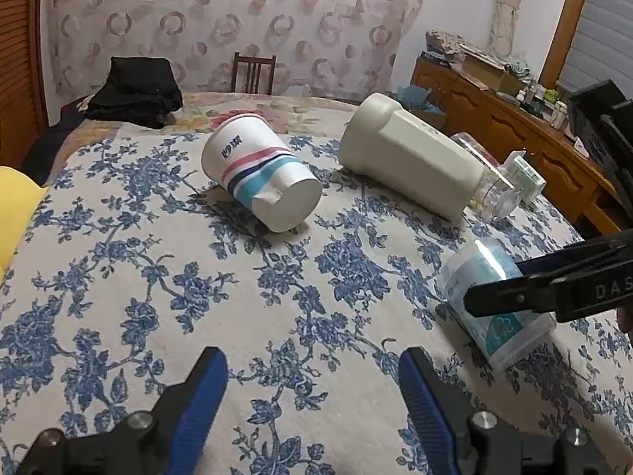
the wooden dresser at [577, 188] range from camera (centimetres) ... 106.0
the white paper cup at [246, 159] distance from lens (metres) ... 0.239
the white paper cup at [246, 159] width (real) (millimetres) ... 56
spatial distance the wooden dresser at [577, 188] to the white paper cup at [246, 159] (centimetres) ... 143.4
